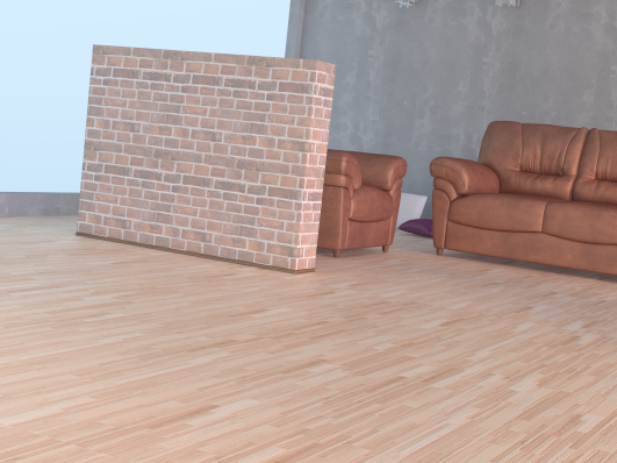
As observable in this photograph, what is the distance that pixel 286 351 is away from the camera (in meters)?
3.25

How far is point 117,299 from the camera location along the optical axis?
388 cm

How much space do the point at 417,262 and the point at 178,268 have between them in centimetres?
187

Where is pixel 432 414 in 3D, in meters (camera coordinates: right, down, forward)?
(0.32, 0.47, 2.65)

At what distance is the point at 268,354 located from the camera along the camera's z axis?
3184 mm

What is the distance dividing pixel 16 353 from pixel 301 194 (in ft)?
7.91

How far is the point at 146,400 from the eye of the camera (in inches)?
98.9

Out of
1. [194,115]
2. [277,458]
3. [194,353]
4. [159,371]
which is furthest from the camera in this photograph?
[194,115]

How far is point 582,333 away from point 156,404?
2.28 metres

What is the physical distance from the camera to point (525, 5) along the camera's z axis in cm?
824

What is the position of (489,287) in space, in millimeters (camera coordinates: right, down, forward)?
(953, 296, 5381)

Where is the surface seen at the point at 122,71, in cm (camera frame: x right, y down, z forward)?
(-100, -86, 561)

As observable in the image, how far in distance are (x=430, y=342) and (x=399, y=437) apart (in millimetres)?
1271

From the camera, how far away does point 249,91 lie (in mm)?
5229

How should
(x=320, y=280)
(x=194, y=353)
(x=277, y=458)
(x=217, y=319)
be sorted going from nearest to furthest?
(x=277, y=458) → (x=194, y=353) → (x=217, y=319) → (x=320, y=280)

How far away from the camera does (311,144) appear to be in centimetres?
510

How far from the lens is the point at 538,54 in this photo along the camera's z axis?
820 centimetres

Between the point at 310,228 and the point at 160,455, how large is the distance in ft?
10.3

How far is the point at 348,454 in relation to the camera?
7.35 ft

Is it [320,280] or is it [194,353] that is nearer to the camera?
[194,353]

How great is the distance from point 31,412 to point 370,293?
101 inches

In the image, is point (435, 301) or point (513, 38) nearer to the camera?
point (435, 301)

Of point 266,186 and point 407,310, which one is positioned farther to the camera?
point 266,186
